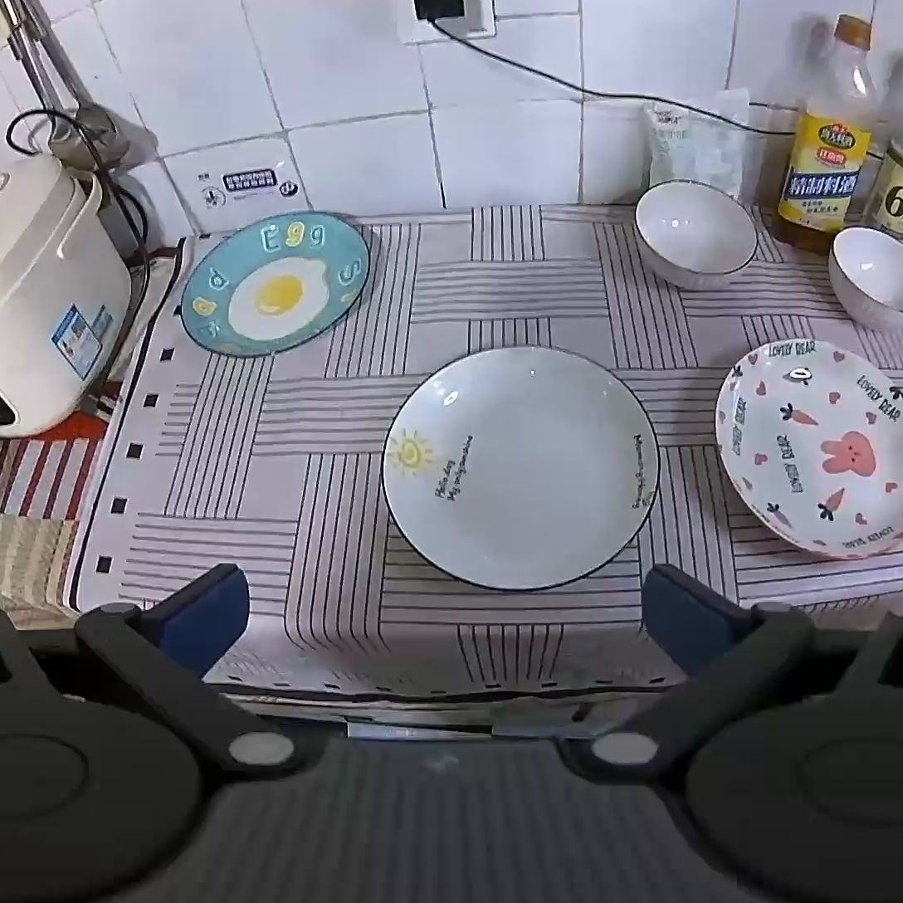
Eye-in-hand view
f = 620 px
**Between the oil bottle @ x=839, y=113 and the image centre, which has the larger pixel x-coordinate, the centre or the object?**
the object

**Cutting a strip off one side of this photo to lose the sun drawing @ x=411, y=454 but keep the oil bottle @ x=839, y=113, which side should I cut, left or right?**
left

